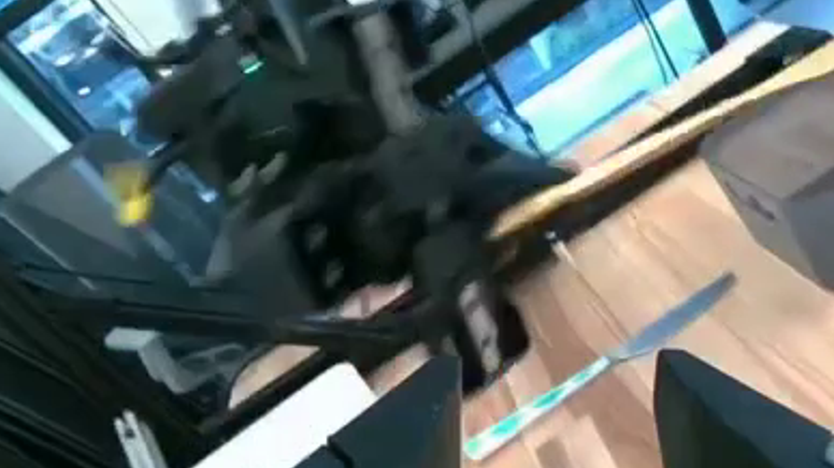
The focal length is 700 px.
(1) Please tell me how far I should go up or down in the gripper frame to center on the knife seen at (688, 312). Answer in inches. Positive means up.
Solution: -6.1
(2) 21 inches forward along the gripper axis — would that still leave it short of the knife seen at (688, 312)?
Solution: no
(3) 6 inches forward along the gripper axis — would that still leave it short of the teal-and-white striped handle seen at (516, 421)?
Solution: yes
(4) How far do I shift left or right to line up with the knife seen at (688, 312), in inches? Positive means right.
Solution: 5.0
